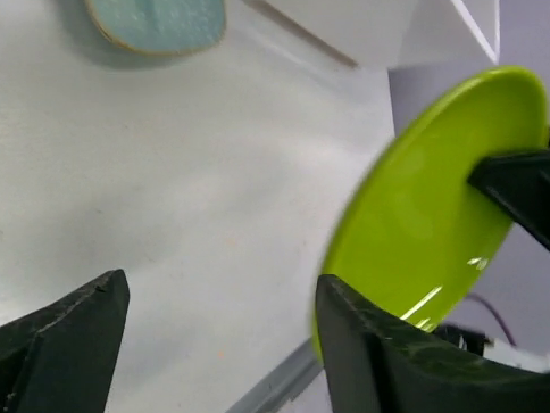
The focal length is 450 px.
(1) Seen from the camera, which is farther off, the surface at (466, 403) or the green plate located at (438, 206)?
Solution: Of the surface at (466, 403) and the green plate located at (438, 206), the one with the larger depth is the green plate located at (438, 206).
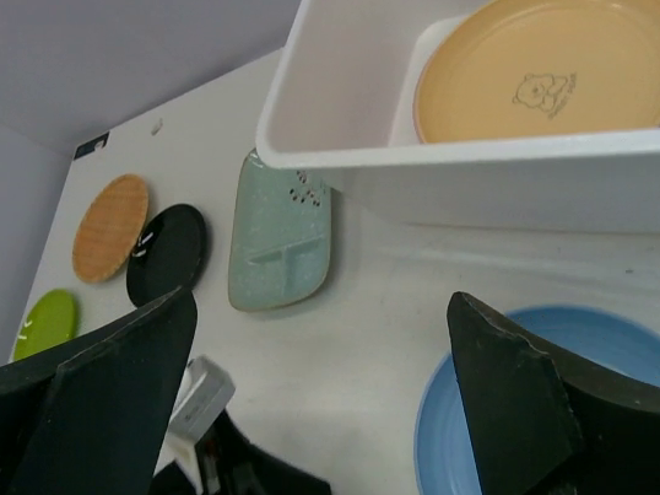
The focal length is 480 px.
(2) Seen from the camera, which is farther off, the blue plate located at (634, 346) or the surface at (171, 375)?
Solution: Of the blue plate located at (634, 346) and the surface at (171, 375), the one with the larger depth is the blue plate located at (634, 346).
